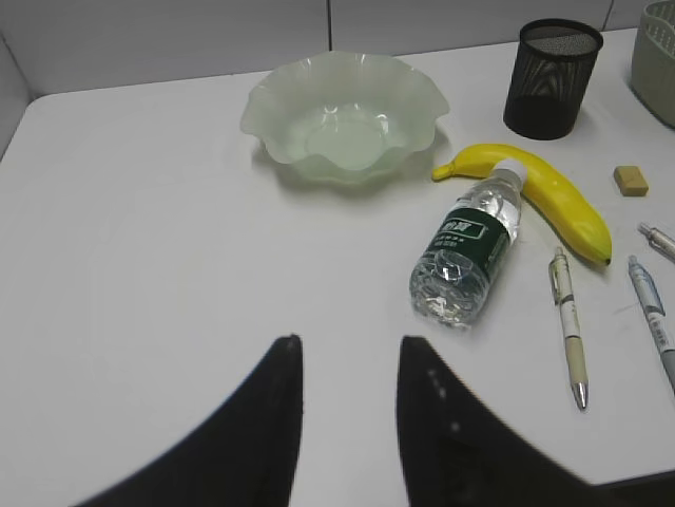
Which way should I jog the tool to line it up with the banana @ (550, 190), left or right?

right

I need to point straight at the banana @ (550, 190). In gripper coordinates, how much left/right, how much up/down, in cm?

18.7 to the right; 6.1 down

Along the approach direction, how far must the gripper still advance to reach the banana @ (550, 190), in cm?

35.6

